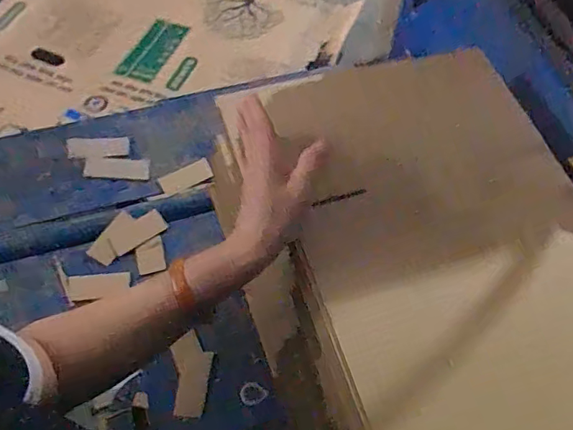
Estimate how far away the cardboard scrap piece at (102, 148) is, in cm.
72.6
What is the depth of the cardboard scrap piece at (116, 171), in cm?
71.7
